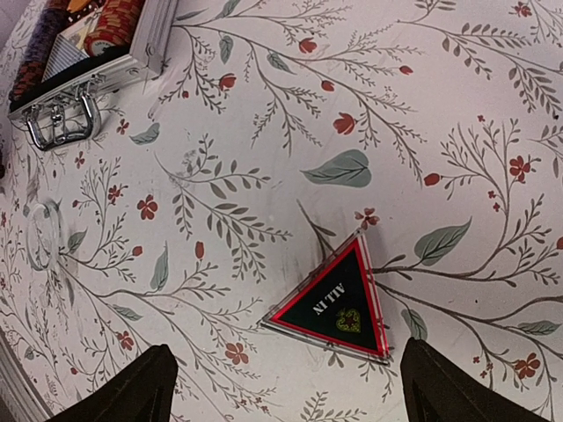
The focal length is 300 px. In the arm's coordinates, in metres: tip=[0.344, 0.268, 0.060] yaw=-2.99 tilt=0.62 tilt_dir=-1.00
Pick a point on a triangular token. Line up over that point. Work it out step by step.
Triangular token: pixel (332, 311)
Spot straight below the gripper: (314, 325)
Error right in the picture ≈ 0.009 m
Error up in the picture ≈ 0.008 m
Picture right, in the arm's axes = (cos(yaw), sin(yaw)) = (cos(-2.99), sin(-2.99)) = (-0.989, -0.151)
Picture up, in the arm's axes = (-sin(yaw), cos(yaw)) = (0.151, -0.989)
Move = error right · picture right + error up · picture up = 0.009 · (-0.989, -0.151) + 0.008 · (0.151, -0.989) = (-0.008, -0.009) m
Goal = tip + move = (0.344, 0.268) + (-0.008, -0.009) = (0.336, 0.259) m
Length of the move = √((-0.008)² + (-0.009)²) = 0.012 m
Already lined up (within 0.02 m)? 0.012 < 0.02, so yes
